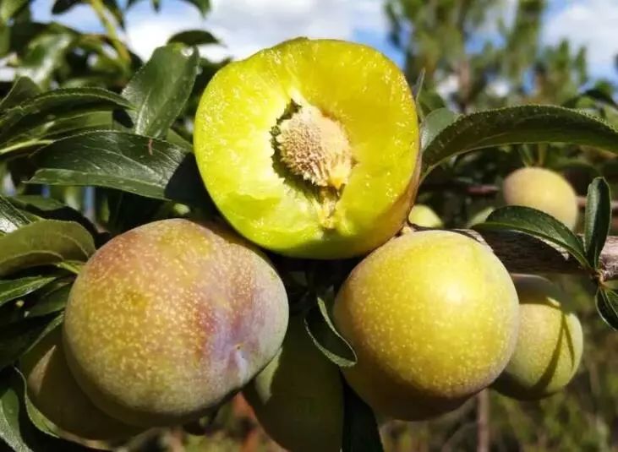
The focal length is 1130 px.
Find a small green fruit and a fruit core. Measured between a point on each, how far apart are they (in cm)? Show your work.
Small green fruit: at (172, 322), depth ≈ 23.6 cm
Fruit core: at (313, 156), depth ≈ 25.7 cm
Gap across the image ≈ 4.6 cm
Depth gap = 25.7 − 23.6 = 2.1 cm
Distance = √(gap across the image² + depth gap²) = √(4.6² + 2.1²) = 5.1 cm
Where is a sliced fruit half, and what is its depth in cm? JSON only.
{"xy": [311, 148], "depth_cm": 25.7}
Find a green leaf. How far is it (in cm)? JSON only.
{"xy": [123, 166], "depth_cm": 26.4}
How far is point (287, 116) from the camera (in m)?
0.27
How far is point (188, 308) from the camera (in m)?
0.24
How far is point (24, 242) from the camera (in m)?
0.24
